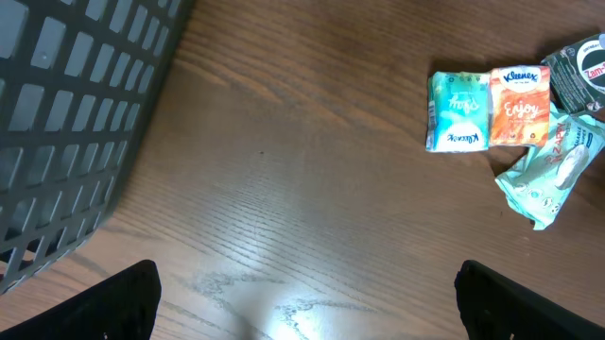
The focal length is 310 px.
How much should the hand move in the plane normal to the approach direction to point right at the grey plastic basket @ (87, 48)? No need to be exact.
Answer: Left 13 centimetres / up 6 centimetres.
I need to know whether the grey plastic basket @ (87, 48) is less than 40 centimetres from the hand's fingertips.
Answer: Yes.
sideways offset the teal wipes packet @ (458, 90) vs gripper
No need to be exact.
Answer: Right 14 centimetres.
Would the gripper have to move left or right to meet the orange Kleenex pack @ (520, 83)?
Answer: Right.
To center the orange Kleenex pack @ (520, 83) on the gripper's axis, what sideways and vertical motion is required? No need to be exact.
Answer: Right 20 centimetres / up 2 centimetres.
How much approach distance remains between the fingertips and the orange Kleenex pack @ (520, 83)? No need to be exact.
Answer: 22 centimetres.
